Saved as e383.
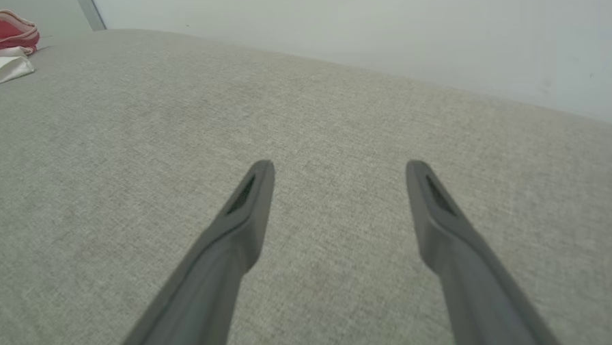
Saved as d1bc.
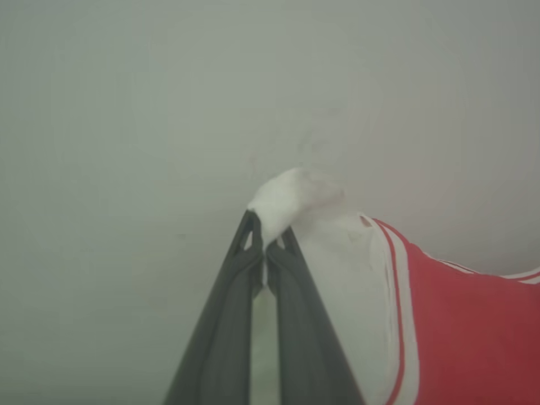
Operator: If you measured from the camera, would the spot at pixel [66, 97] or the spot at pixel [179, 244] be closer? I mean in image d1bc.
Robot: Pretty sure it's the spot at pixel [66, 97].
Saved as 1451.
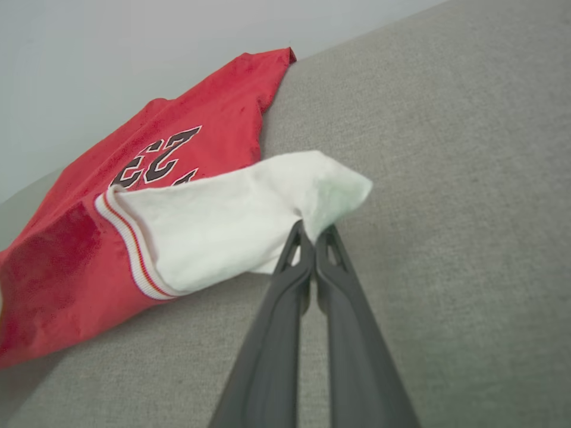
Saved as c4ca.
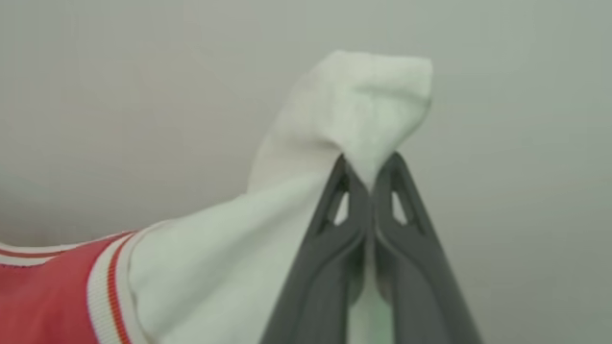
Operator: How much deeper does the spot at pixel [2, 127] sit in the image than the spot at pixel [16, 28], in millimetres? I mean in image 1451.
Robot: My estimate is 161 mm.
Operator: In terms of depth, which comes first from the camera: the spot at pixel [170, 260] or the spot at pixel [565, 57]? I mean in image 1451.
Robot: Should be the spot at pixel [170, 260].
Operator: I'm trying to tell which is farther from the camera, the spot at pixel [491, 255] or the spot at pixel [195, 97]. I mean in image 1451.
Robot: That would be the spot at pixel [195, 97].
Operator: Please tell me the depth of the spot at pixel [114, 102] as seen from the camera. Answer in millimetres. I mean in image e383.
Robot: 294 mm from the camera.
